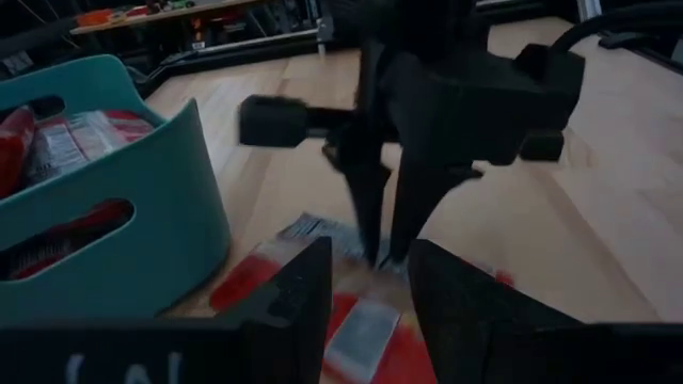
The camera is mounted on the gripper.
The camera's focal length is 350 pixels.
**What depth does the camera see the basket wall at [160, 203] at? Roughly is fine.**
0.20 m.

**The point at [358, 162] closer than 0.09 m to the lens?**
Nope.

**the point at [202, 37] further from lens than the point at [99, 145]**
Yep.

